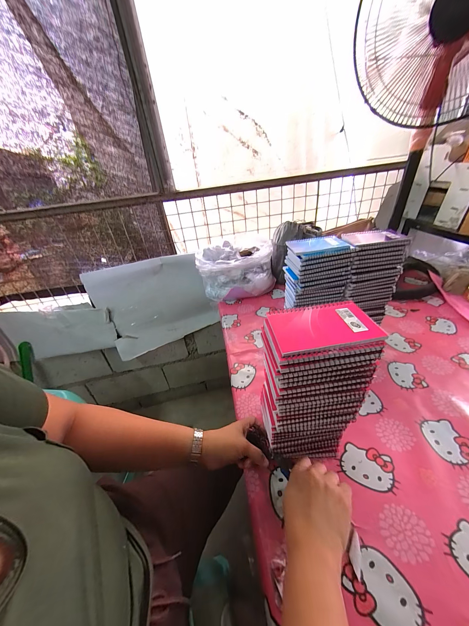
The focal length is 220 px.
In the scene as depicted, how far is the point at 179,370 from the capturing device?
1.254 m

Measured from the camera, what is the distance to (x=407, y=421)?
453 millimetres

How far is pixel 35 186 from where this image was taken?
0.766m

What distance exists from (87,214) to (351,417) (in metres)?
1.017

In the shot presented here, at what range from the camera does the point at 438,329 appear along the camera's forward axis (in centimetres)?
65.7

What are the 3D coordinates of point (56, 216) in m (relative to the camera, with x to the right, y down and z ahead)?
(-0.639, -0.348, 0.790)

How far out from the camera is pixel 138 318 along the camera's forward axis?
1019mm

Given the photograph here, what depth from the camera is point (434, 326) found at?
26.30 inches

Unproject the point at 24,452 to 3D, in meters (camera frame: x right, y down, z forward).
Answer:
(-0.192, 0.128, 0.202)

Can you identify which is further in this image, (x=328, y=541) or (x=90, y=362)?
(x=90, y=362)

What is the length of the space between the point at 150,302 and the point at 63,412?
0.731 m

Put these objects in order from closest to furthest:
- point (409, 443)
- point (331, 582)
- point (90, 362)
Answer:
point (331, 582)
point (409, 443)
point (90, 362)

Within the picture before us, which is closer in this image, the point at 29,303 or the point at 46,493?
the point at 46,493

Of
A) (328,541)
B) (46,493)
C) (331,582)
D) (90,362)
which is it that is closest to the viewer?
(46,493)

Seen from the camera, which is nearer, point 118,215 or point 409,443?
point 409,443

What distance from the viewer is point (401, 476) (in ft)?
1.244

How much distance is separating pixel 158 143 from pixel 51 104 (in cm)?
41.8

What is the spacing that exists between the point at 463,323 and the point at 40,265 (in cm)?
149.6

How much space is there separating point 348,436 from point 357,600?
8.33 inches

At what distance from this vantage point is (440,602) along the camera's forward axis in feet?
0.901

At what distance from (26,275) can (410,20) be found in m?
1.576

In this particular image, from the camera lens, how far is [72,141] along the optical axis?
78.5cm

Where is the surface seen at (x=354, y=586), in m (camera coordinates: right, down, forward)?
(0.159, 0.362, 0.291)
